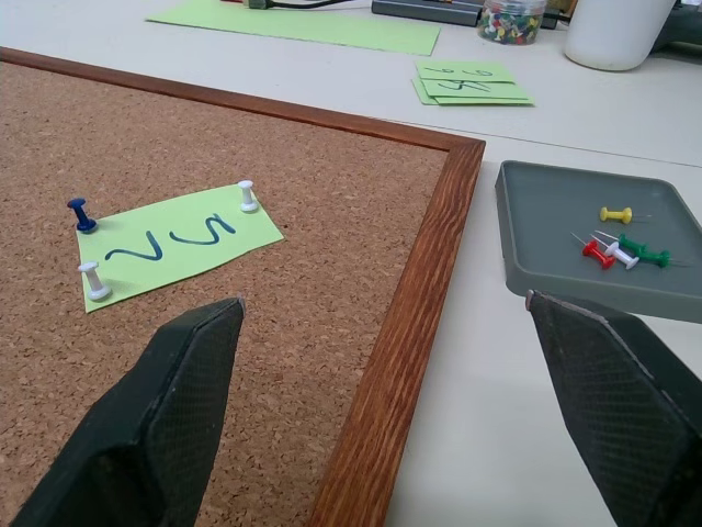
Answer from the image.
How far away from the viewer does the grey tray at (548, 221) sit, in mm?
~207 millimeters
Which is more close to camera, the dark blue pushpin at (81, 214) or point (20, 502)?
Point (20, 502)
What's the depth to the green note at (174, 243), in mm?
~179 millimeters
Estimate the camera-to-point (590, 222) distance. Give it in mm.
~209 millimeters
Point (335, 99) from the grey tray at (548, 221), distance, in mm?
~177 millimeters
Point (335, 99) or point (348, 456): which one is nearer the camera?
Point (348, 456)
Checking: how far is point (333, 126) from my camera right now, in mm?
~261 millimeters
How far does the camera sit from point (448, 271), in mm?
~170 millimeters
